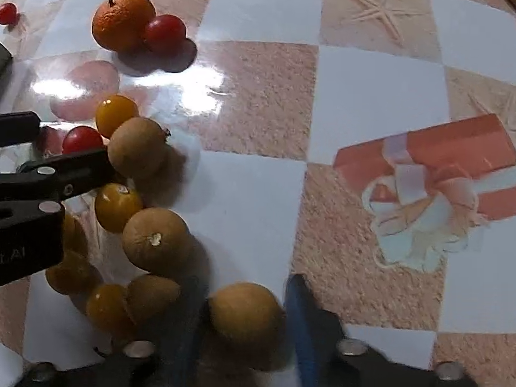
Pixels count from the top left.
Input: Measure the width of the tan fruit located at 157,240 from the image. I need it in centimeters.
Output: 2.6cm.
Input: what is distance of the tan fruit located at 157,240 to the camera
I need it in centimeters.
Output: 11.6cm.
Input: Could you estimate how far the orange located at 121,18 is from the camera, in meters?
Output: 0.144m.
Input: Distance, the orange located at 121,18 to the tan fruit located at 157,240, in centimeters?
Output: 11.7cm.
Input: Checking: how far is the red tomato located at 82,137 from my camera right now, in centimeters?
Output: 14.0cm.
